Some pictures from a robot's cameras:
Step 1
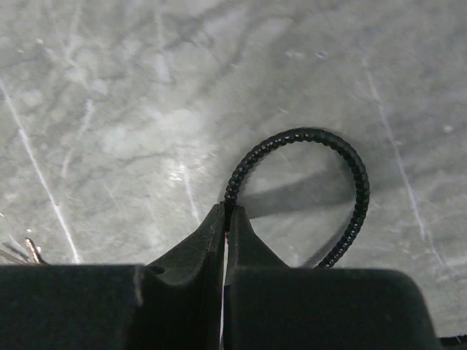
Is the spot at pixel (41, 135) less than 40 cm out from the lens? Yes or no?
yes
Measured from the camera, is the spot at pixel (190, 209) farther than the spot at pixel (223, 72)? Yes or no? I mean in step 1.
yes
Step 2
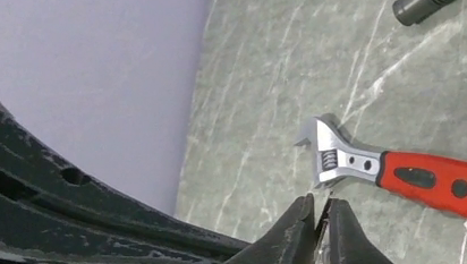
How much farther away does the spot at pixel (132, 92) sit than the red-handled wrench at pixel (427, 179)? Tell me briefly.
I'd say 41.9 cm.
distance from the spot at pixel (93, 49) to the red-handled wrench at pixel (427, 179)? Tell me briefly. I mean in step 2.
~52.3 cm
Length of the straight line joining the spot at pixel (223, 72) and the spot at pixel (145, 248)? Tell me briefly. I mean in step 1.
Around 10.5 cm.
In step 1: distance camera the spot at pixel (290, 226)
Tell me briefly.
The depth is 15.2 cm.
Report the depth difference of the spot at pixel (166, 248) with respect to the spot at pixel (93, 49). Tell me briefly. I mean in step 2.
My estimate is -55.4 cm.
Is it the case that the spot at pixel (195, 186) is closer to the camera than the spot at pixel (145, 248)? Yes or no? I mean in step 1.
yes
